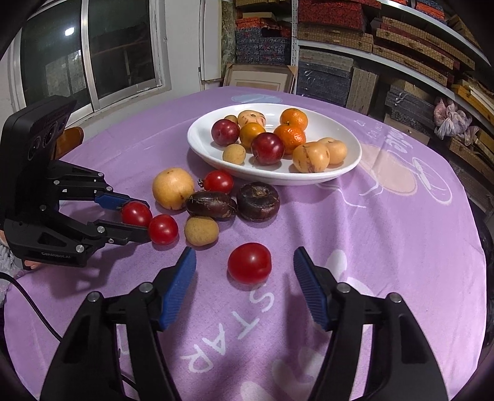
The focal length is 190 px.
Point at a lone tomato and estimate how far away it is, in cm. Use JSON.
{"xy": [249, 263], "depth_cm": 12.3}
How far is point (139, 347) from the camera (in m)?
0.041
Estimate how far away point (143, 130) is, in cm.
37.4
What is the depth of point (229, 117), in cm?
29.7
